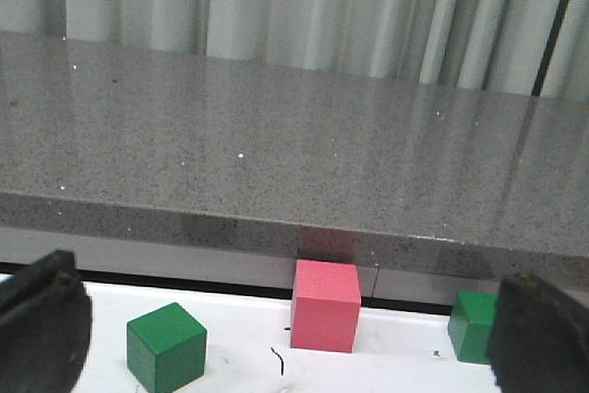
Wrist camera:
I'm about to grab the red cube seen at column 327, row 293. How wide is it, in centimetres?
approximately 6.1cm
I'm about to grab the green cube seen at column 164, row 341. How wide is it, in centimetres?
approximately 7.4cm
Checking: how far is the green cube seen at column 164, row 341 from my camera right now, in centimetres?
approximately 44.9cm
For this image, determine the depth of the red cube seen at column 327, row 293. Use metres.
approximately 0.510m
